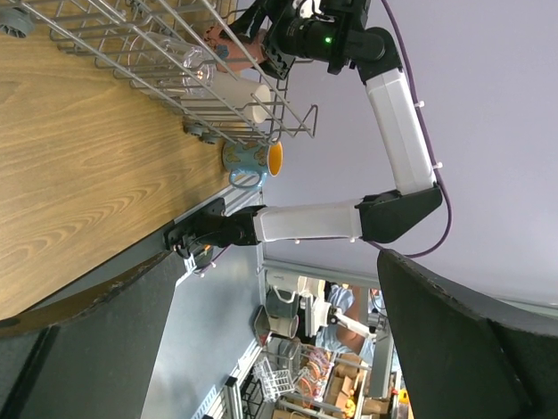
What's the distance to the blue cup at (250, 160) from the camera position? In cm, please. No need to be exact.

roughly 76 cm

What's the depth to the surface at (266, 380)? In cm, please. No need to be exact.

roughly 295 cm

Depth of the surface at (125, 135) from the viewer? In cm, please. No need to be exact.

roughly 52 cm

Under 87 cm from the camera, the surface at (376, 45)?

yep

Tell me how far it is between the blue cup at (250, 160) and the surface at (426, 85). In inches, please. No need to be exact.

roughly 16 in

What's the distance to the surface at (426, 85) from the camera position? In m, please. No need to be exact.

roughly 0.73 m

